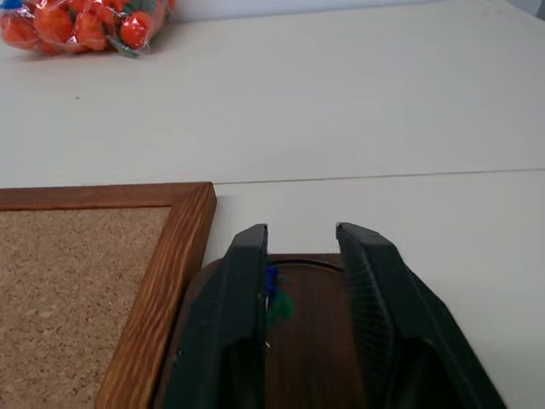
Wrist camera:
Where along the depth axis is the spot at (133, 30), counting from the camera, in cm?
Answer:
38.8
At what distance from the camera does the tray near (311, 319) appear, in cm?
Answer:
13.0
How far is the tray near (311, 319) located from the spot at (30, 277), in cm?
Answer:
13.4
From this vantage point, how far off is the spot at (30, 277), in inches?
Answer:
6.2
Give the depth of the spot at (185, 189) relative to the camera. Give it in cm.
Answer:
19.3
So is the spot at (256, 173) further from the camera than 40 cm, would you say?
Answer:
no
